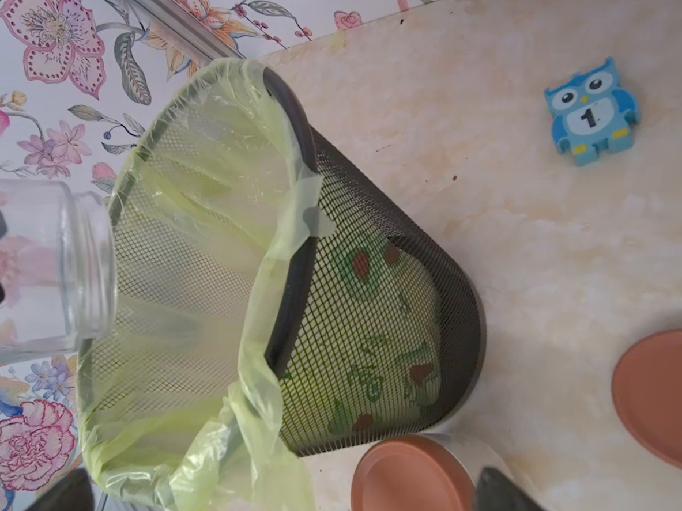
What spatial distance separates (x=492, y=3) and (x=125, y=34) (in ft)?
1.789

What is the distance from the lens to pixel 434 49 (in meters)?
0.478

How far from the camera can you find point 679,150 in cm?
32.3

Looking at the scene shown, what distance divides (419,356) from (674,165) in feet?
0.731

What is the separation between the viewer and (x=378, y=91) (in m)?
0.516

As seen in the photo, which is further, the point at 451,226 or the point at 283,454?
the point at 451,226

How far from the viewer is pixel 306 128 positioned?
166 mm

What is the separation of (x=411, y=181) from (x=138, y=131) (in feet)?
1.625

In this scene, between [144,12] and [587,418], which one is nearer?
[587,418]

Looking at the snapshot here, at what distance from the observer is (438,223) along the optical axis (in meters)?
0.418

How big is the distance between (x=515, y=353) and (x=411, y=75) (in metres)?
0.318

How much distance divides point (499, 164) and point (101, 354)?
14.98 inches

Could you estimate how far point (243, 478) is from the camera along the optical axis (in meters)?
0.135

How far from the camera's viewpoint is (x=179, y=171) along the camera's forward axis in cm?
28.4

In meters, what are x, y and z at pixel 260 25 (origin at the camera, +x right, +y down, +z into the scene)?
(-0.135, -0.342, 0.626)

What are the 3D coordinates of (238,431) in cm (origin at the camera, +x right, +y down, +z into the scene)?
(-3.8, 6.0, 13.5)

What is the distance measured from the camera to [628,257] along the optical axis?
32.2cm

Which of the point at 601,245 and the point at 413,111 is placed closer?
the point at 601,245

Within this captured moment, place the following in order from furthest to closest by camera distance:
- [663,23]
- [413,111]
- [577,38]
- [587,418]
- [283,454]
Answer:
[413,111]
[577,38]
[663,23]
[587,418]
[283,454]

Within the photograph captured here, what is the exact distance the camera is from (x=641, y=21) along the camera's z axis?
0.361 m

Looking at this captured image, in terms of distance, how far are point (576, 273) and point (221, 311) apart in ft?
0.971

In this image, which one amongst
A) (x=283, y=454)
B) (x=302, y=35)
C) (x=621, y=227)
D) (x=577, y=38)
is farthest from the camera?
(x=302, y=35)

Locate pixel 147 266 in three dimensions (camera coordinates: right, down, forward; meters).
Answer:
(-0.162, 0.008, 0.300)
